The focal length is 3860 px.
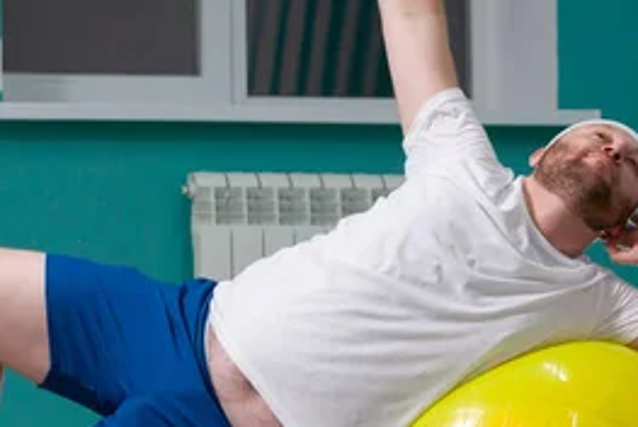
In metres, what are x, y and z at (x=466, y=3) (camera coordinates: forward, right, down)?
(11.11, 0.42, -0.60)

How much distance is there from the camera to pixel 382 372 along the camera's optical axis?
580cm

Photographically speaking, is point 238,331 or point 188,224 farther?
point 188,224

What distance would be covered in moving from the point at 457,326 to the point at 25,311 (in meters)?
0.71

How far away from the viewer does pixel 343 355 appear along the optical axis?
5.78 meters

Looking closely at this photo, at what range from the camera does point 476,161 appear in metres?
6.05

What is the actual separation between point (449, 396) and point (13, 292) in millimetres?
734

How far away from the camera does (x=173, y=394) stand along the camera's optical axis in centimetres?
589

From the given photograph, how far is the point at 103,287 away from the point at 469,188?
2.04 ft

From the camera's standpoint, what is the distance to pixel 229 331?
5906 millimetres

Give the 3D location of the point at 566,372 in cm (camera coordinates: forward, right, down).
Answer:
(579, 37, 24)

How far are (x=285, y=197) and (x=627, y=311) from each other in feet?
13.1

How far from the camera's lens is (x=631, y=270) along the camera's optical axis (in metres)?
10.8

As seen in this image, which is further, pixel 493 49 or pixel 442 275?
pixel 493 49

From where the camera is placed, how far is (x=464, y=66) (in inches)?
437

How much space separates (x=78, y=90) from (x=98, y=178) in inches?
20.3

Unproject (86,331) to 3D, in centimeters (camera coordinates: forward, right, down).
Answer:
(610, -37, 19)

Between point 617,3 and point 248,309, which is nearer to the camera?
point 248,309

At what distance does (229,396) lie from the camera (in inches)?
232

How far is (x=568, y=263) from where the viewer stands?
597 centimetres

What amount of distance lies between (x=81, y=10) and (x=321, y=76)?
771mm
